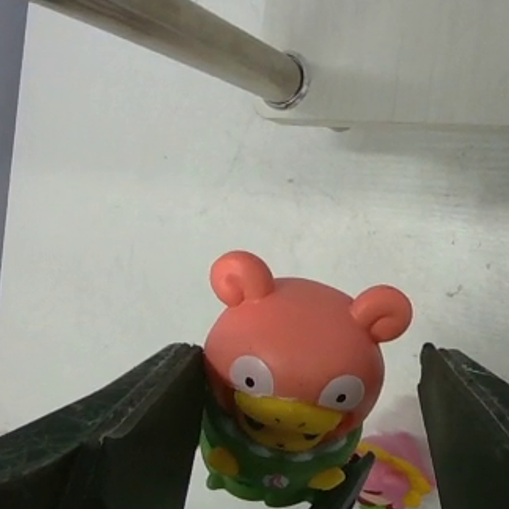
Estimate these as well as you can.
Would you mind estimating how wide the salmon-red round figurine at pixel x=294, y=358 is in centimeters? Answer: Approx. 3.8 cm
